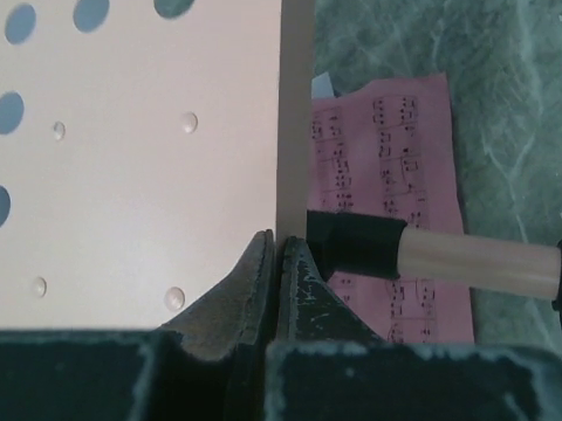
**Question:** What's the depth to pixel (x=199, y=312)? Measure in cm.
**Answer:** Approximately 8.9 cm.

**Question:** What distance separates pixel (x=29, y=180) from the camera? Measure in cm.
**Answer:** I'd estimate 20.3 cm.

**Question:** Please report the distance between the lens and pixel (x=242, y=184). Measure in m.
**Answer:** Estimated at 0.153 m.

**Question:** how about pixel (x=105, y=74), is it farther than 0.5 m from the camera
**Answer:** No

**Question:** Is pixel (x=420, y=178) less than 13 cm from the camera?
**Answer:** No

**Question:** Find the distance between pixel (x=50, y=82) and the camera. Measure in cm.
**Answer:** Close to 20.4 cm.

